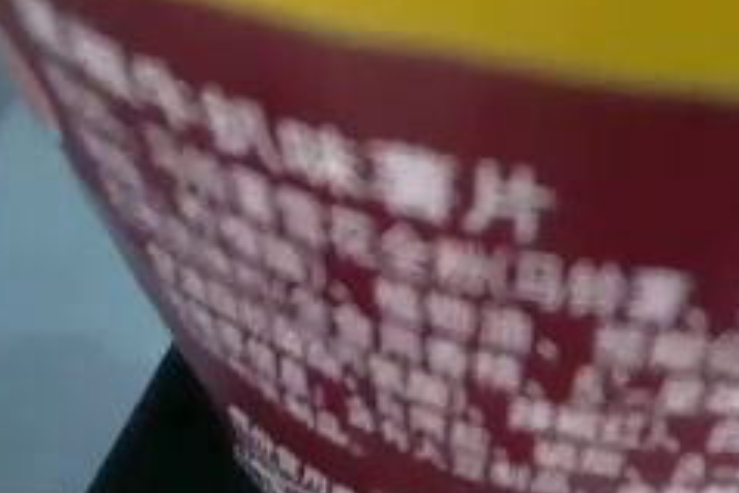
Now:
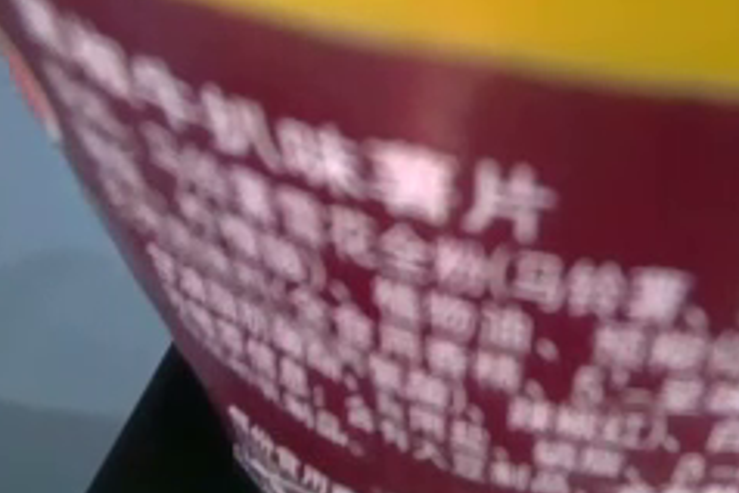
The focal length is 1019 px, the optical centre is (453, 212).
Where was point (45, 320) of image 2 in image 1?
out of view
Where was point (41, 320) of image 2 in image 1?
out of view
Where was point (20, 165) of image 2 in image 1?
out of view
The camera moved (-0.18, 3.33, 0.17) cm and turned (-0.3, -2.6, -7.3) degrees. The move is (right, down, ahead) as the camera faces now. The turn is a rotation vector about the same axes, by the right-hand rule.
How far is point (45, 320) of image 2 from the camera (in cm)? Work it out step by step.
In image 1: out of view, so can't triangulate
Depth by eye ~ 28.2 cm
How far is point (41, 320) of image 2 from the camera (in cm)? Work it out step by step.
In image 1: out of view, so can't triangulate
Depth by eye ~ 28.2 cm
